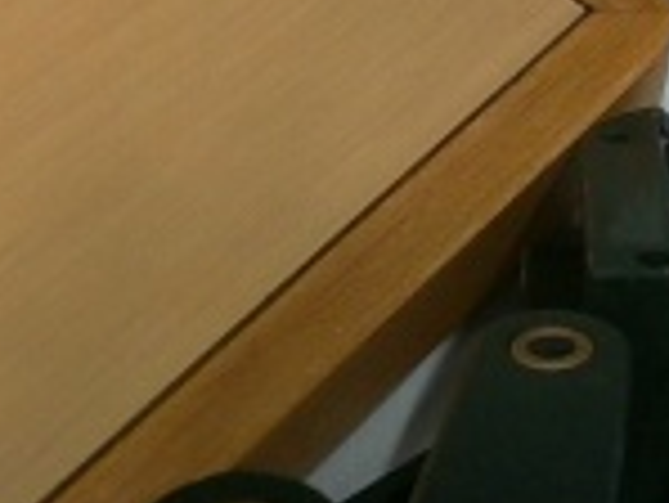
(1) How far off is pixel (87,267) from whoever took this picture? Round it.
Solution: 10 centimeters
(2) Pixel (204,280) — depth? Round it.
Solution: 10 centimeters
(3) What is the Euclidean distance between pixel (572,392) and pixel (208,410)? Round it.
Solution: 4 centimeters
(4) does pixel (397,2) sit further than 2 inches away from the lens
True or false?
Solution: True
